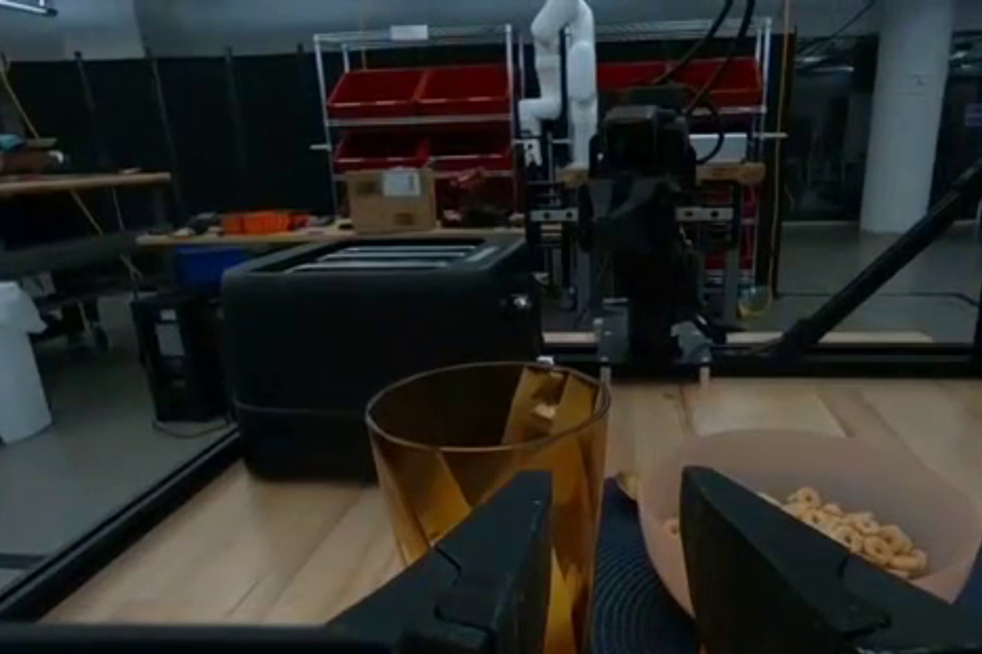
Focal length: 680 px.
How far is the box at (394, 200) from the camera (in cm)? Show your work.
Actual size ≈ 34.1 cm
Edge pixels: (349, 203), (433, 198)
Apparent size = √((433 − 349)² + (203 − 198)²) = 84 px
Distance = focal length × actual size / apparent size = 680 × 34.1 / 84 = 276.0 cm
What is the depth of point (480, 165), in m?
3.44
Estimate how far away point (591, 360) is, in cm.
76.2
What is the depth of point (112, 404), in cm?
324.5
